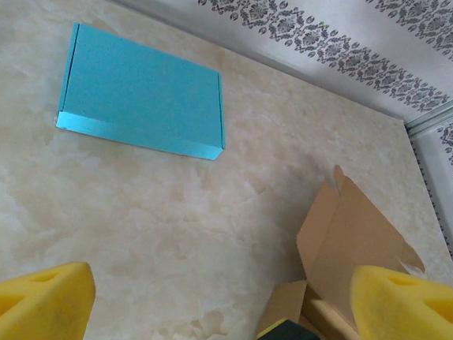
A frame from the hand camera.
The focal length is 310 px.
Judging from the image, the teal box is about 19.8 centimeters long.
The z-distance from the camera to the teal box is 36.4 centimeters.
